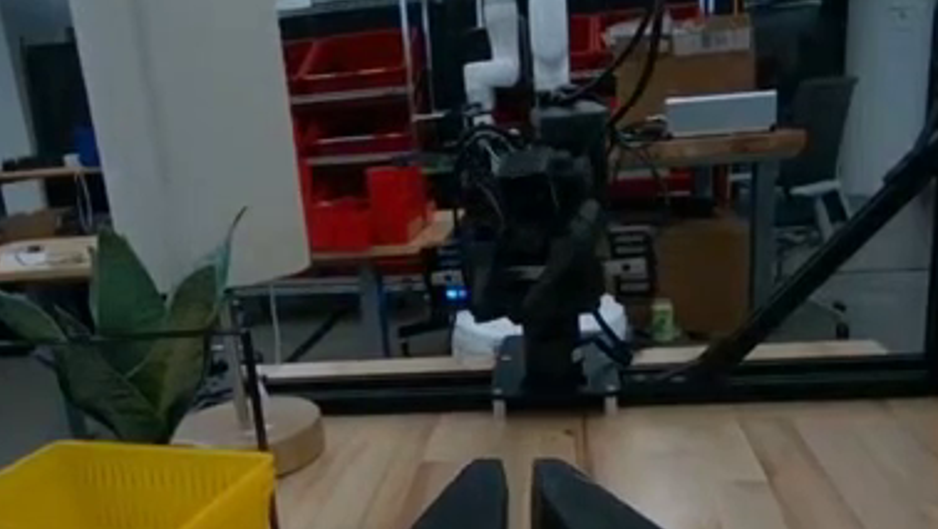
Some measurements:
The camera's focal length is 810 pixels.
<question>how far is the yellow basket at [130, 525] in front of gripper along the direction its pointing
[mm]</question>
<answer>The yellow basket at [130, 525] is 332 millimeters ahead.</answer>
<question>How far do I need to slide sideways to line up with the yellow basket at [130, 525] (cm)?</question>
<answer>Something like 21.3 centimeters left.</answer>
